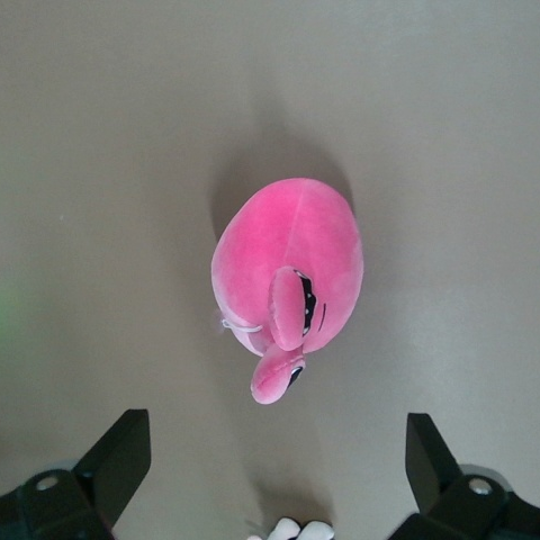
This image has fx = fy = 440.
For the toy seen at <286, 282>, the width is 16.6 centimetres.
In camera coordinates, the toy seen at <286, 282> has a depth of 33.4 centimetres.
